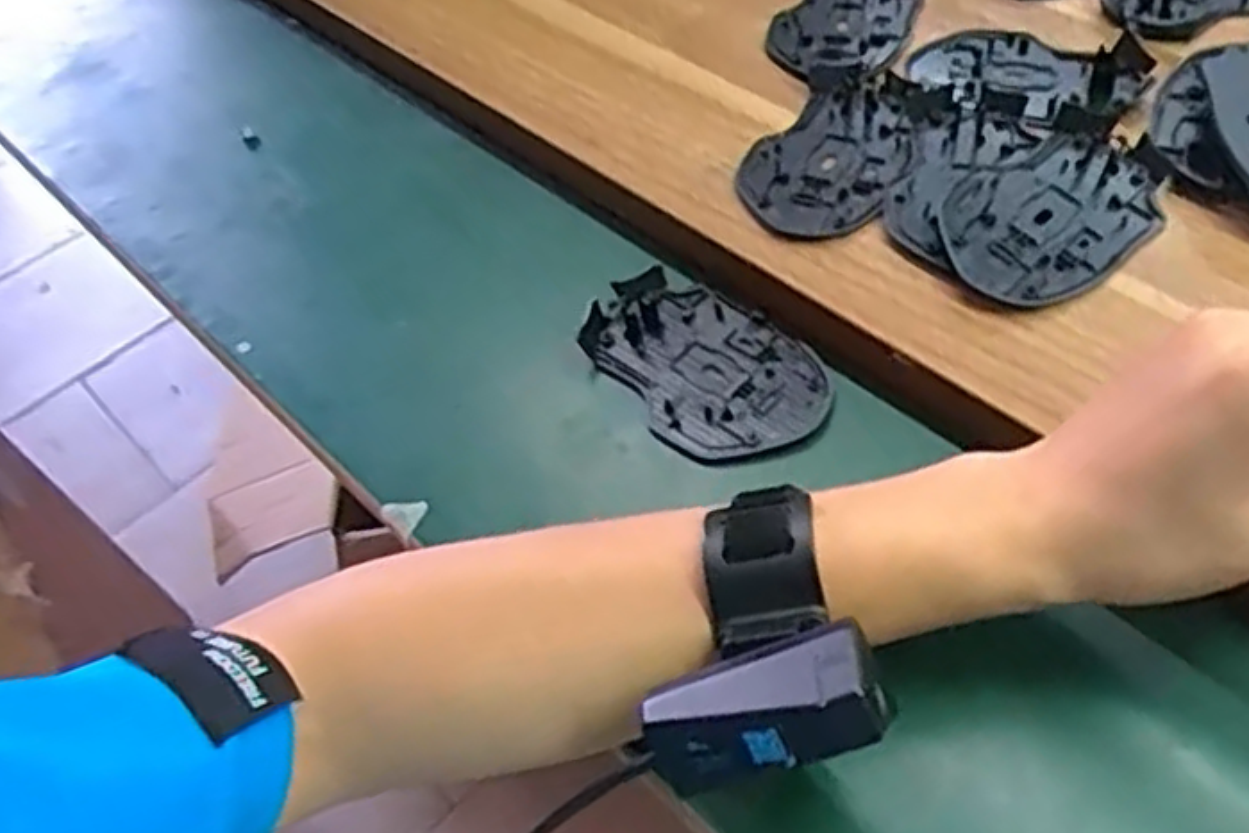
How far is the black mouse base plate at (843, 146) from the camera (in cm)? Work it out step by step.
Opposite edges: (891, 72), (776, 236)
True size ≈ 9.6 cm
Size in pixels = √((891 - 776)² + (236 - 72)²) = 200 px
Focal length ≈ 1090 px
Depth = focal length × true size / size in pixels = 1090 × 9.6 / 200 = 52.3 cm
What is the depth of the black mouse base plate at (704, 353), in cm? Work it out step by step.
Opposite edges: (592, 301), (818, 433)
True size ≈ 11.5 cm
Size in pixels = √((818 - 592)² + (433 - 301)²) = 262 px
Depth = focal length × true size / size in pixels = 1090 × 11.5 / 262 = 47.8 cm
